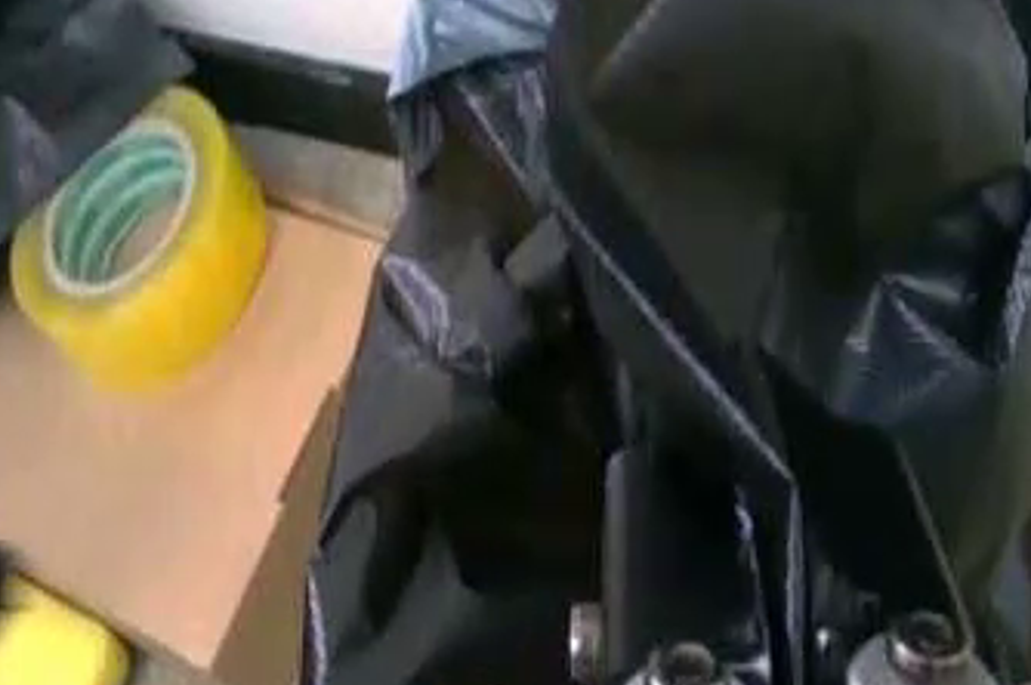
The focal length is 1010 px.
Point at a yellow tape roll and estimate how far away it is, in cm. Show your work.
Position in the image: (180, 269)
Endpoints: (78, 170), (230, 328)
Span in pixels = sqrt((230 - 78)^2 + (328 - 170)^2) = 219 px
Actual span: about 11.5 cm
Distance = focal length * actual span / span in pixels = 1010 * 11.5 / 219 = 53.0 cm
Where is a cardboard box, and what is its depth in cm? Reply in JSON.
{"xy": [165, 507], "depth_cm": 48.6}
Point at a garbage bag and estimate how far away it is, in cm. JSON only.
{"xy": [859, 245], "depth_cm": 12.4}
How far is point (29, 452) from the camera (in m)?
0.515
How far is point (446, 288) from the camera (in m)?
0.201
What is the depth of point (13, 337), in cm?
54.6
